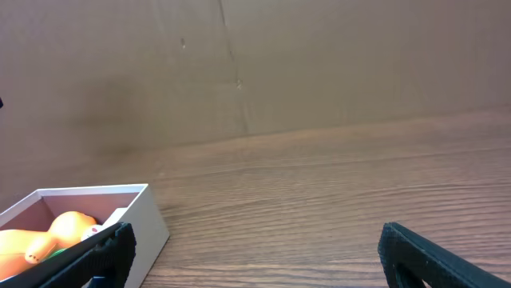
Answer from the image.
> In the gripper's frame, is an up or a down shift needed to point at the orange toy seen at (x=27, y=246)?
down
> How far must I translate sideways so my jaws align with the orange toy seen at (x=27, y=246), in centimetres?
27.8 centimetres to the left
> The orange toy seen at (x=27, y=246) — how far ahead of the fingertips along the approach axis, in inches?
6.3 inches
